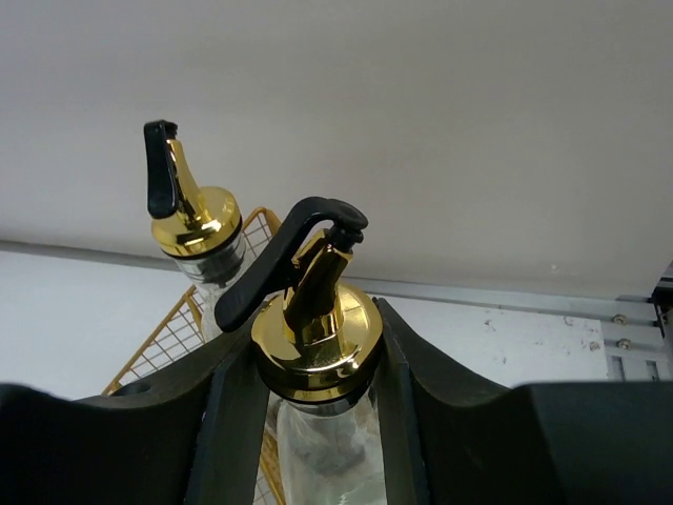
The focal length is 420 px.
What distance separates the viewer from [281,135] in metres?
0.404

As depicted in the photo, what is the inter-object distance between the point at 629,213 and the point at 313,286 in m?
0.390

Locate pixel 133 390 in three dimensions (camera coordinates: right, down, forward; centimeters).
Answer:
(-3.6, 2.4, 7.2)

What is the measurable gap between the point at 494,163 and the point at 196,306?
27.9cm

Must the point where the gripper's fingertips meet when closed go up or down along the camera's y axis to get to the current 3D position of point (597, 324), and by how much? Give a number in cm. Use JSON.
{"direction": "down", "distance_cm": 5.3}

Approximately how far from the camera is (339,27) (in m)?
0.317

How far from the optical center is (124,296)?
571 millimetres

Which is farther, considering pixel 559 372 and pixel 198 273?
pixel 559 372

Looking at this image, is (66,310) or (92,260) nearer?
(66,310)

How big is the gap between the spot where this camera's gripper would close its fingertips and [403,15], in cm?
25.1

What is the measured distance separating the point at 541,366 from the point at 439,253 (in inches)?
6.13

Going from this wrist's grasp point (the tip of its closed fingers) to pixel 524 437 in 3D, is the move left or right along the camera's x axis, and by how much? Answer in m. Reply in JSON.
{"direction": "right", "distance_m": 0.020}

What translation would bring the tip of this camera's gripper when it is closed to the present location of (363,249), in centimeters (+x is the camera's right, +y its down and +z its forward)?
(3.5, -2.6, 34.8)

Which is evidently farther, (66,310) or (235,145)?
(66,310)

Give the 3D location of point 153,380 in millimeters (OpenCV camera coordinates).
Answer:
(-36, 24, 80)

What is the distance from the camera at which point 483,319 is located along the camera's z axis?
0.456 m

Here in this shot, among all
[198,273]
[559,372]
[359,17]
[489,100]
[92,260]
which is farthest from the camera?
[92,260]

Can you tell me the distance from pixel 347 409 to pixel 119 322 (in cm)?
51.6

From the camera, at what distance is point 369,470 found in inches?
5.88

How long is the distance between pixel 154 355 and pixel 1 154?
330mm

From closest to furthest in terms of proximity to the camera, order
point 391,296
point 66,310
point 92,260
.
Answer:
point 391,296
point 66,310
point 92,260

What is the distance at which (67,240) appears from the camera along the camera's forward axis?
0.647 metres

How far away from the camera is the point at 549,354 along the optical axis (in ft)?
1.373

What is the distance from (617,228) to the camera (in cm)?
39.2

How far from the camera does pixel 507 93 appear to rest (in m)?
0.323

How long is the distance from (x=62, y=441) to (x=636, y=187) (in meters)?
0.433

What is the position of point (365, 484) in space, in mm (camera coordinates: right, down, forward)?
(10, 84, 151)
